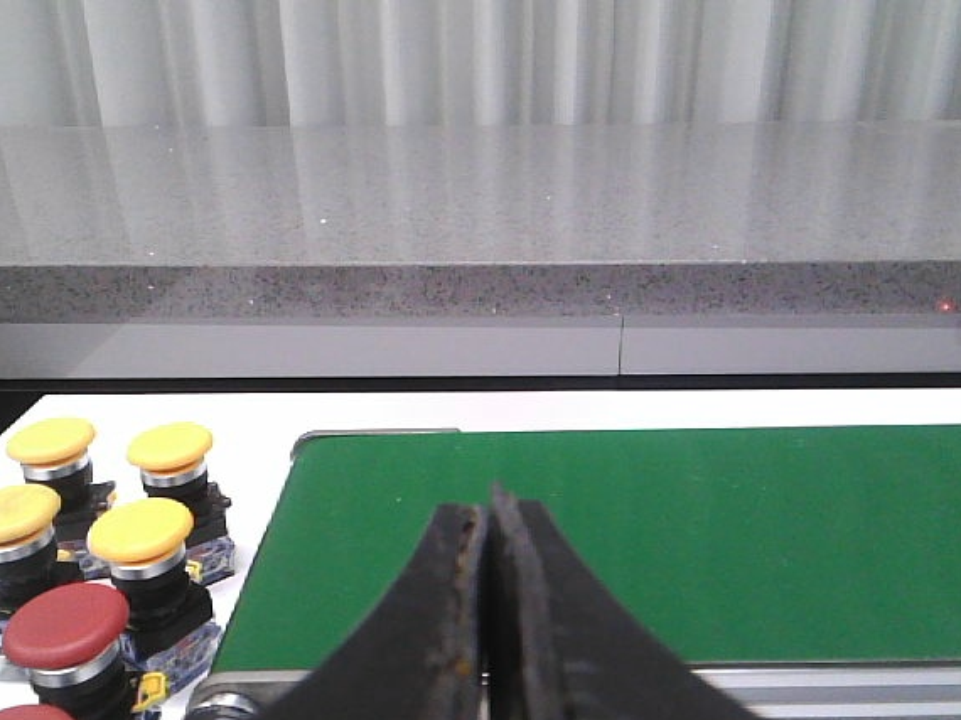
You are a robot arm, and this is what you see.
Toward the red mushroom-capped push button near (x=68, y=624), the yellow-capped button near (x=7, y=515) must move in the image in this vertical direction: down.
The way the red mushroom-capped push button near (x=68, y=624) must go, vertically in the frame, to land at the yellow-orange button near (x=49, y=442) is up.
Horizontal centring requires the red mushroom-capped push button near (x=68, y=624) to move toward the right.
